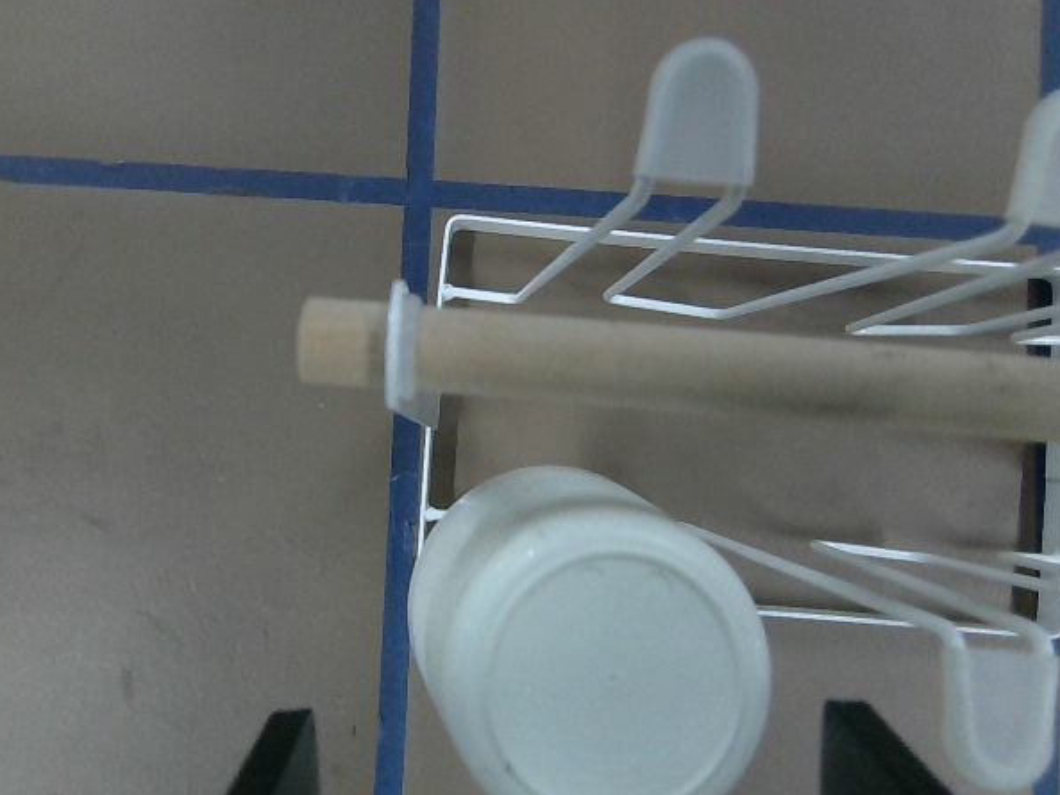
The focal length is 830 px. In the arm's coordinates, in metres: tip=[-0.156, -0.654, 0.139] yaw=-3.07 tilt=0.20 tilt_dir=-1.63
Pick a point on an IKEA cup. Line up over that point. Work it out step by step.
IKEA cup: pixel (599, 702)
Spot straight below the gripper: (565, 730)
Gap right in the image ≈ 0.004 m
Gap up in the image ≈ 0.010 m
Image right, in the arm's axes = (cos(yaw), sin(yaw)) = (cos(-3.07), sin(-3.07)) = (-0.997, -0.072)
Image up, in the arm's axes = (-sin(yaw), cos(yaw)) = (0.072, -0.997)
Move = gap right × image right + gap up × image up = 0.004 × (-0.997, -0.072) + 0.010 × (0.072, -0.997) = (-0.003, -0.010) m
Target = tip + move = (-0.156, -0.654) + (-0.003, -0.010) = (-0.159, -0.664) m
Length of the move = √((-0.003)² + (-0.010)²) = 0.010 m
Lined up before the move (within 0.02 m)? 0.010 < 0.02, so yes
